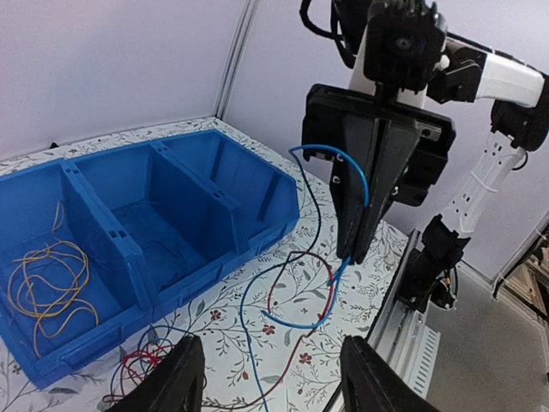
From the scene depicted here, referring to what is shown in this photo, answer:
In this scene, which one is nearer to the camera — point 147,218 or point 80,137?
point 147,218

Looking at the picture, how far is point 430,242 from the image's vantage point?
0.494 m

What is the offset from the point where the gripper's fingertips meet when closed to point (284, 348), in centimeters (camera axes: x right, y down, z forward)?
(1.6, 13.9, 25.7)

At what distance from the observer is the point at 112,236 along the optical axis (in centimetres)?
27.1

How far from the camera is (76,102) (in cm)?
54.2

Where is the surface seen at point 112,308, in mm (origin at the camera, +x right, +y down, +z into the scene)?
(-194, 130, 305)

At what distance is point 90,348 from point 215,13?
84.0cm

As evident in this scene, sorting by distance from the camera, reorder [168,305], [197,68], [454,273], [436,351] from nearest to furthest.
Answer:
[168,305], [436,351], [454,273], [197,68]

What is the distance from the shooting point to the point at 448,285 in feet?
1.794

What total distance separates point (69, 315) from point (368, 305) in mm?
446

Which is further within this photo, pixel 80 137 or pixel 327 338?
pixel 80 137

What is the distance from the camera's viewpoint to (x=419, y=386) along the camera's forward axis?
1.111ft

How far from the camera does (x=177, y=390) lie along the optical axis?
6.6 cm

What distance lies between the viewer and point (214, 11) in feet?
2.303

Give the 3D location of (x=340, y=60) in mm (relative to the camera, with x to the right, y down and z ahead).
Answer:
(183, -380, 710)

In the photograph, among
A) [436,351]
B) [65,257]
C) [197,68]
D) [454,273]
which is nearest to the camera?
[65,257]

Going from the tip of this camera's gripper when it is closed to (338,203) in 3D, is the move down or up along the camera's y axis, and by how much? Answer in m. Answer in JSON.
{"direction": "up", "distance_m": 0.051}

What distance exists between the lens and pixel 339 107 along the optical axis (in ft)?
0.539

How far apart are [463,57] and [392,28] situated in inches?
6.81

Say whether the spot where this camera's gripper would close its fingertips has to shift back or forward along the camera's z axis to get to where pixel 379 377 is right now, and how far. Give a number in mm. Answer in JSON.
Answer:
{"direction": "back", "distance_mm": 29}

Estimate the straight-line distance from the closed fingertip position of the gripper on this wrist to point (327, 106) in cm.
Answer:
13.5

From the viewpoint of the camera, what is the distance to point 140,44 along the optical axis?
59.1cm

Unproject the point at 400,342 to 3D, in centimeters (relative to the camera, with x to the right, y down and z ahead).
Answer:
(20.6, 22.7, 40.4)

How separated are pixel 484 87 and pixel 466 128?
43.1 centimetres

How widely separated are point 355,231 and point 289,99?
2.494 feet

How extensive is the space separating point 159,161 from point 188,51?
46.9 centimetres

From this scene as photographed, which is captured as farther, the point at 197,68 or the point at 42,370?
the point at 197,68
